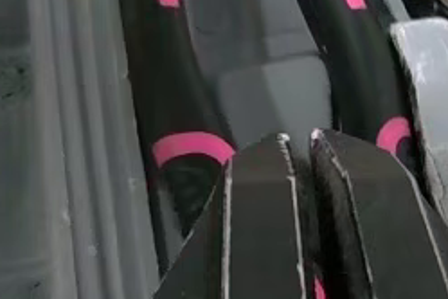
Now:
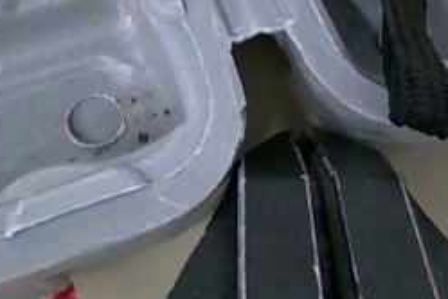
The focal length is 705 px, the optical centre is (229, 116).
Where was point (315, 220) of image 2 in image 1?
on the gripper
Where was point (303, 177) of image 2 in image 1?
on the gripper
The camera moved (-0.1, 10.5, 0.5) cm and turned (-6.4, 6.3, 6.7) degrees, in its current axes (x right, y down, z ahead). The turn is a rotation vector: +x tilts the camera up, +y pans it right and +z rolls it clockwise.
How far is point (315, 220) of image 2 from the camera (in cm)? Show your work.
In image 1: it moves with the camera, so can't triangulate
Depth: about 7.7 cm
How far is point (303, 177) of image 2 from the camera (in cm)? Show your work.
In image 1: it moves with the camera, so can't triangulate
Depth: about 8.4 cm
